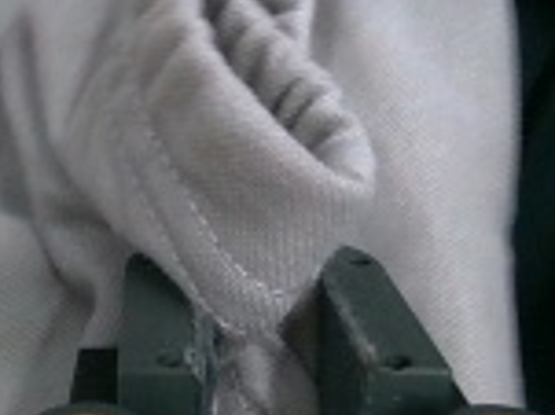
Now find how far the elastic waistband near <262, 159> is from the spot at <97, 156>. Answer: Somewhere around 2.0 centimeters.
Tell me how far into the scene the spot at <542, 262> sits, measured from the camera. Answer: It's 24.6 centimeters away.
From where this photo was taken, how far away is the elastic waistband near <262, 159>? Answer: Close to 8.7 centimeters.
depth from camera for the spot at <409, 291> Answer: The camera is 10.4 centimeters from the spot at <409, 291>.
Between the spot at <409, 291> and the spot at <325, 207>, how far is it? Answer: roughly 2.2 centimeters
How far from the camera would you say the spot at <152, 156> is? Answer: Maybe 9.1 centimeters.
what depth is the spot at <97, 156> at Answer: 9.3 centimeters from the camera.
